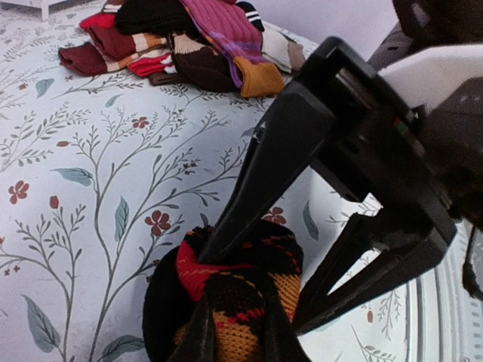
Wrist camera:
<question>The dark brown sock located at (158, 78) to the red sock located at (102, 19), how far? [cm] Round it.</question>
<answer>16 centimeters</answer>
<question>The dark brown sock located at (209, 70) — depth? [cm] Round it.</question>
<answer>22 centimeters</answer>
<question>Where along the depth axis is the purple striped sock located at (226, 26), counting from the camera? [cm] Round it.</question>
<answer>25 centimeters</answer>
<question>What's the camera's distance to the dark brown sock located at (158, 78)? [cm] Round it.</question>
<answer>22 centimeters</answer>
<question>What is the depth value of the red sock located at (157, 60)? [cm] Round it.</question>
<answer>22 centimeters</answer>
